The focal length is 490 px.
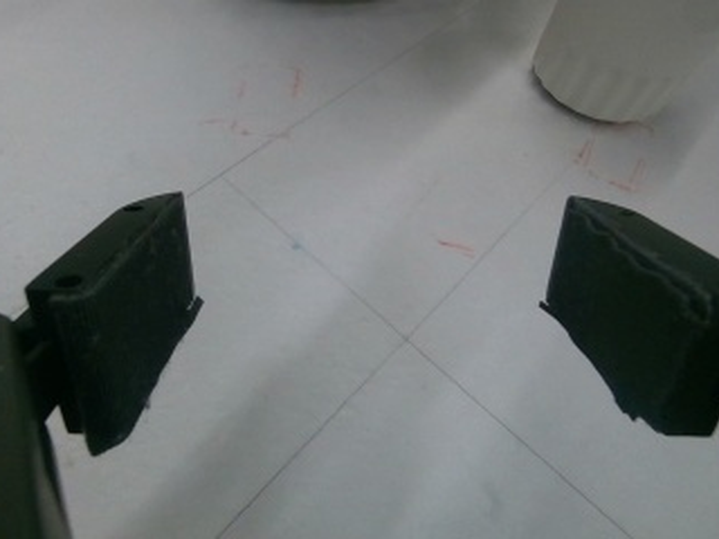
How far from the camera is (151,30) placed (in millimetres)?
220

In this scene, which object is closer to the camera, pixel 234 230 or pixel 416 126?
pixel 234 230

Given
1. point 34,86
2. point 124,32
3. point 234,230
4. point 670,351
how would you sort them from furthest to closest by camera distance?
point 124,32, point 34,86, point 234,230, point 670,351

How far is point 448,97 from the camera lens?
21.9cm

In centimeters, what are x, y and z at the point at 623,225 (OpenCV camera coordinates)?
(4.7, -0.8, 8.9)

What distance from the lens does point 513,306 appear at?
16.9cm

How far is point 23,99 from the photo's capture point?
0.19 m

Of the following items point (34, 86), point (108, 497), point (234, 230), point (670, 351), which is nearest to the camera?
point (670, 351)

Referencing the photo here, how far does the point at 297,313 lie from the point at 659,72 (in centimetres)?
16.7

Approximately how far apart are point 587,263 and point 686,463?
0.10 m

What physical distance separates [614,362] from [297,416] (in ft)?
0.29

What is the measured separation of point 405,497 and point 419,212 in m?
0.10

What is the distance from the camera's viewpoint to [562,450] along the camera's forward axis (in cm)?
14.7

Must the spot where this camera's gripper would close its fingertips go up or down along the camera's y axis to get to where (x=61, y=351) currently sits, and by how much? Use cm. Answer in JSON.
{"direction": "down", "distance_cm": 1.7}

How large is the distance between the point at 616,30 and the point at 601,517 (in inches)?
6.60

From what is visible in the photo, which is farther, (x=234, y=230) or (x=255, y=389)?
(x=234, y=230)

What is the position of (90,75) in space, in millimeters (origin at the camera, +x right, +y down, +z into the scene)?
(-114, -82, 201)

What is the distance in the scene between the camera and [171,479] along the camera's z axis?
128 millimetres

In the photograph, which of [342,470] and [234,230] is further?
[234,230]

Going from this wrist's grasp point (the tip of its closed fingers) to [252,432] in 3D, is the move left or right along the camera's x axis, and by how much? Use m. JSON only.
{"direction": "left", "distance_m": 0.031}

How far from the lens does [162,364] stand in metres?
0.09

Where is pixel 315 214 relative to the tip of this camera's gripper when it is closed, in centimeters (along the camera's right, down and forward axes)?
(-1.6, -1.6, 7.1)

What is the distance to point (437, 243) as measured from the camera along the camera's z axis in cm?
17.9

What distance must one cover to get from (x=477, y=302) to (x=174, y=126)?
0.14 m

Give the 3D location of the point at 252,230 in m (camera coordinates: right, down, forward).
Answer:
(-0.038, -0.014, 0.172)

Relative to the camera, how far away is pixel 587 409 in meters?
0.15

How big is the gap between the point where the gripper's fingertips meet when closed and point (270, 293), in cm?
6.2
